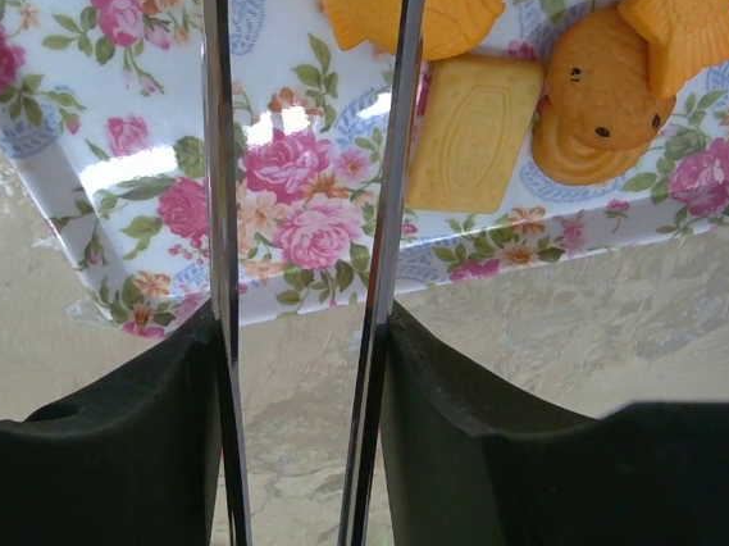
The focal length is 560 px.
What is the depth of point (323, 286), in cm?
22.3
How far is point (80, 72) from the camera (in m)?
0.178
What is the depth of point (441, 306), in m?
0.244
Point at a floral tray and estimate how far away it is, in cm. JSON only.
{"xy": [60, 8], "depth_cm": 16.7}
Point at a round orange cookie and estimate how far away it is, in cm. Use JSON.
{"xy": [611, 115], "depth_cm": 16.8}
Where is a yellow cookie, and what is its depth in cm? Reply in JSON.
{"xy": [483, 90], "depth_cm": 17.5}
